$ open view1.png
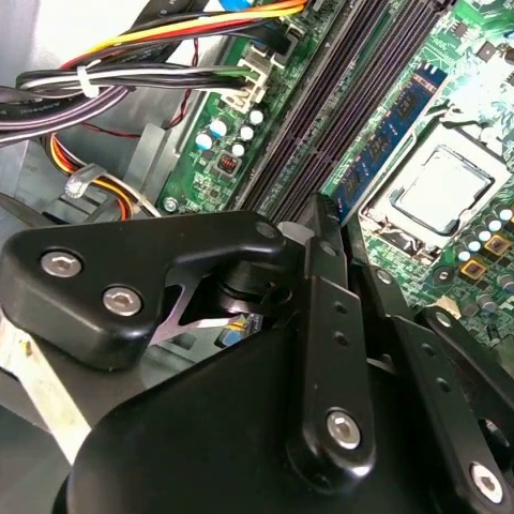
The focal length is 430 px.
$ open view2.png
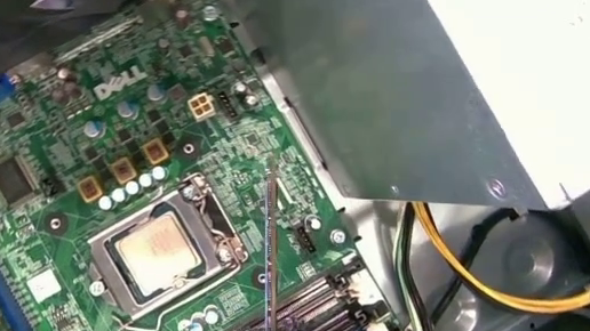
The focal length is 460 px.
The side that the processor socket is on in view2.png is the left.
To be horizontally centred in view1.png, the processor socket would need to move left.
